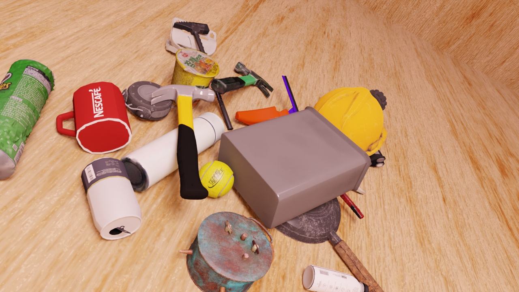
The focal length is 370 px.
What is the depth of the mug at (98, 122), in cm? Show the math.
Opposite edges: (56, 118), (128, 118)
Real span across the view: about 12.4 cm
Span in pixels = 128 - 56 = 72 px
Distance from the camera = focal length * real span / span in pixels = 370 * 12.4 / 72 = 63.7 cm
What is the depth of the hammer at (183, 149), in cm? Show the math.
Opposite edges: (190, 85), (182, 197)
Real span across the view: about 19.7 cm
Span in pixels = sqrt((190 - 182)^2 + (197 - 85)^2) = 112 px
Distance from the camera = focal length * real span / span in pixels = 370 * 19.7 / 112 = 65.1 cm
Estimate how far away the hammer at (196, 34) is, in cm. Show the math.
Opposite edges: (175, 22), (233, 129)
Real span across the view: about 29.5 cm
Span in pixels = sqrt((233 - 175)^2 + (129 - 22)^2) = 122 px
Distance from the camera = focal length * real span / span in pixels = 370 * 29.5 / 122 = 89.5 cm
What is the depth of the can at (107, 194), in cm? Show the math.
Opposite edges: (99, 158), (125, 237)
Real span across the view: about 12.2 cm
Span in pixels = sqrt((125 - 99)^2 + (237 - 158)^2) = 83 px
Distance from the camera = focal length * real span / span in pixels = 370 * 12.2 / 83 = 54.4 cm
